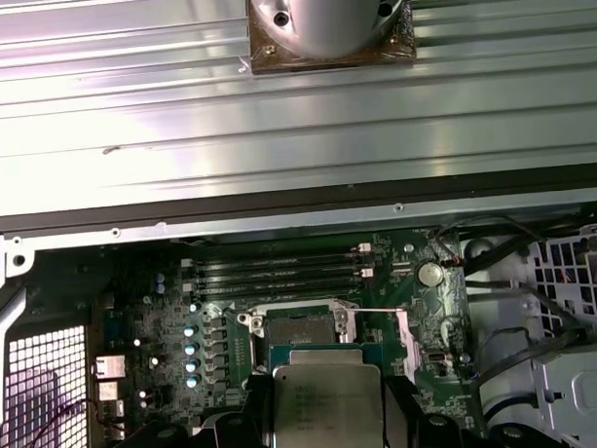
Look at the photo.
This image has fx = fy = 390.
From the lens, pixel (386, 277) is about 32.7 cm away.
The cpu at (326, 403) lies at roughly 14.5 cm from the camera.
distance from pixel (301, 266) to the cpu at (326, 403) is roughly 18.7 cm
